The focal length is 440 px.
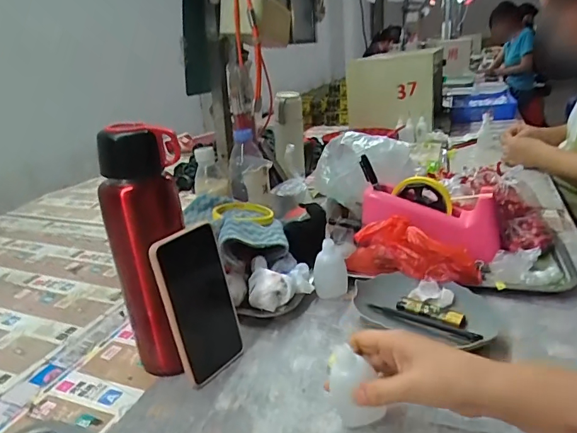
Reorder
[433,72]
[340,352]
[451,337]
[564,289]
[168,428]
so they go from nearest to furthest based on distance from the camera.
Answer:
[340,352] → [168,428] → [451,337] → [564,289] → [433,72]

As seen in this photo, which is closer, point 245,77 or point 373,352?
point 373,352

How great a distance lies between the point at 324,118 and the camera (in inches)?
72.51

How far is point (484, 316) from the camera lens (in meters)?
0.510

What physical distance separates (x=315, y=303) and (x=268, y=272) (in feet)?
0.291

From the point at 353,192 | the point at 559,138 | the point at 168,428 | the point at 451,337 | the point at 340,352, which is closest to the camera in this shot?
the point at 340,352

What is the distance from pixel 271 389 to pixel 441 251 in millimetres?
268

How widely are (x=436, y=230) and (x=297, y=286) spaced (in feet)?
0.715

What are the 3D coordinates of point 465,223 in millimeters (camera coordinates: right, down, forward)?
(249, 10, 616)

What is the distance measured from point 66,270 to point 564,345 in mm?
730

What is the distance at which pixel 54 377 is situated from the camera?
1.633 feet

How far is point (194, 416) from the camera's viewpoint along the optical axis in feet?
1.390

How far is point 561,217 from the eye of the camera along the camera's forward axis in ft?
2.447

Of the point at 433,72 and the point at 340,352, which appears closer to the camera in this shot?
the point at 340,352

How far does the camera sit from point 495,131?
1250mm

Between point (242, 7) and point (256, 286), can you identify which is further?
point (242, 7)

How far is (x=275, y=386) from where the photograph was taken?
17.69 inches

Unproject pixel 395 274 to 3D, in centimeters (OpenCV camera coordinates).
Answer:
(14.0, 7.7, 57.5)

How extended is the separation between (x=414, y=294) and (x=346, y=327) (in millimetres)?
100

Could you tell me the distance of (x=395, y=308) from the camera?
550mm

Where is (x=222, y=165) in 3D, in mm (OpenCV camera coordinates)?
(-132, -103, 876)

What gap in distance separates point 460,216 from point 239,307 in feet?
1.118

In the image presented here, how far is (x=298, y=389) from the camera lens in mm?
443
